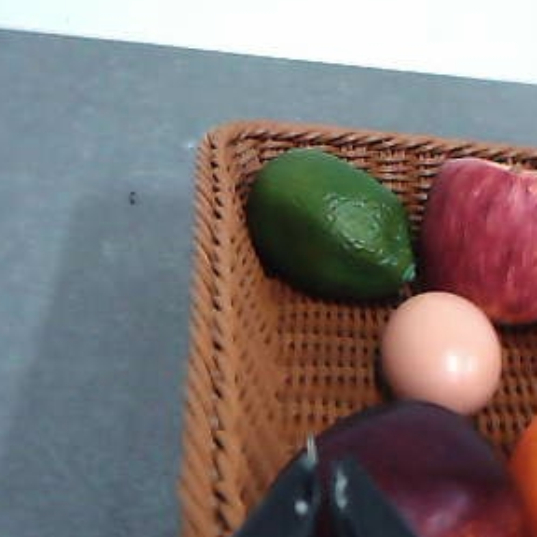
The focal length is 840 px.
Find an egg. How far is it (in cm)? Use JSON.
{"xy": [442, 351], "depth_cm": 29.4}
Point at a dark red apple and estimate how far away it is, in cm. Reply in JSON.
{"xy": [422, 450], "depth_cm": 21.5}
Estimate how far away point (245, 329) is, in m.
0.29
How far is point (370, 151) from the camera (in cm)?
41.6
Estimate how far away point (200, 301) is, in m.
0.27
